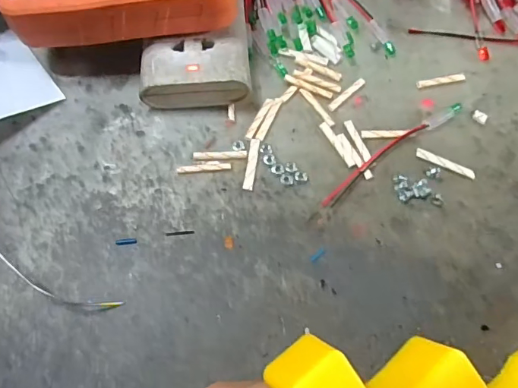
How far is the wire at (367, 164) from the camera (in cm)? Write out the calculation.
Endpoints: (321, 204), (460, 104)
Real span ≈ 9.7 cm
Apparent span = sqrt((460 - 321)^2 + (204 - 104)^2) = 171 px
Focal length ≈ 460 px
Depth = focal length * real span / apparent span = 460 * 9.7 / 171 = 26.1 cm
